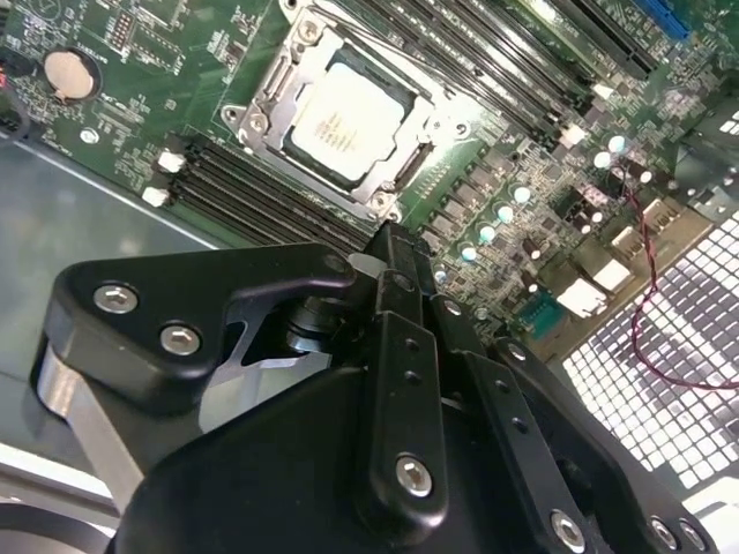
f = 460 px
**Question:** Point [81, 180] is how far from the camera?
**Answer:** 22.4 cm

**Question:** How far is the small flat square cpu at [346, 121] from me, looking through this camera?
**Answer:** 21.2 cm

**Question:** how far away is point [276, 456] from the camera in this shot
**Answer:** 6.6 cm

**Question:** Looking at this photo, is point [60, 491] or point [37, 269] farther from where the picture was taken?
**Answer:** Point [37, 269]

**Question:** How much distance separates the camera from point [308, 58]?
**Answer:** 19.9 cm

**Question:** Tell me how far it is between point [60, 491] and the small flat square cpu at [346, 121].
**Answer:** 17.3 cm

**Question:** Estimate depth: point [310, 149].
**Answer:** 21.8 cm

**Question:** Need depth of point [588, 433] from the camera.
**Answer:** 10.0 cm

